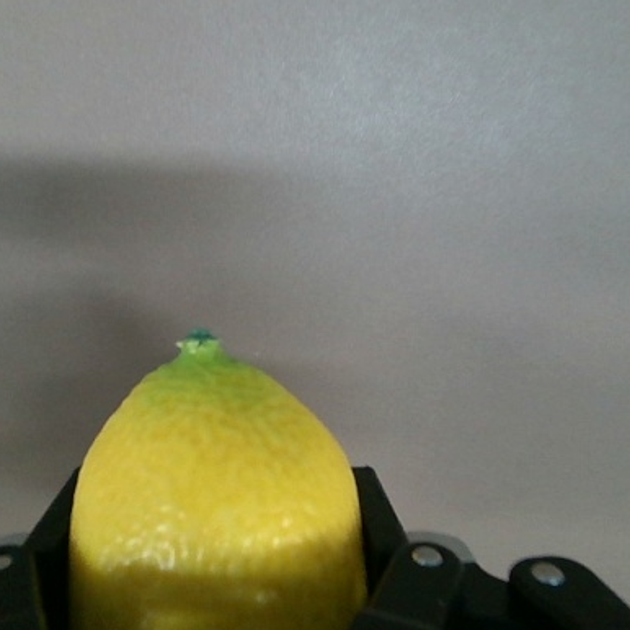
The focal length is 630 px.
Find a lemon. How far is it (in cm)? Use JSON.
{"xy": [219, 534], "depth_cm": 10.3}
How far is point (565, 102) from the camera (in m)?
0.24
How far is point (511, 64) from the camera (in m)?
0.23
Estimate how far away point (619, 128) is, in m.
0.24
